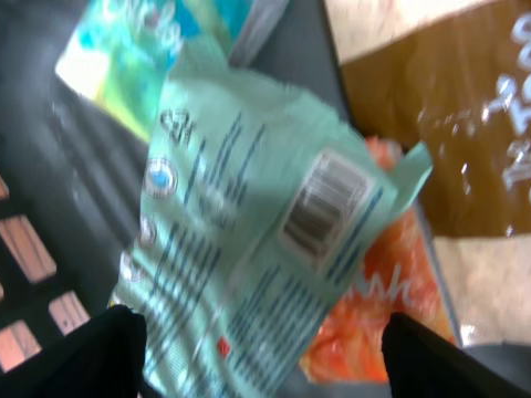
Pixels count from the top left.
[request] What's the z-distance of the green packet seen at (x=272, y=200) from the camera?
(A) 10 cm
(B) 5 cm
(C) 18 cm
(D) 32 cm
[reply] A
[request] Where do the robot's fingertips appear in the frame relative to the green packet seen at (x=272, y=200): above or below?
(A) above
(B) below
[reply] B
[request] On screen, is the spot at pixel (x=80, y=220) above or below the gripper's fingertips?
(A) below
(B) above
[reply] B
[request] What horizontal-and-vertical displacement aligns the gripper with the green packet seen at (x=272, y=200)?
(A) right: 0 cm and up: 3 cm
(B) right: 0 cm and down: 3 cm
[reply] A
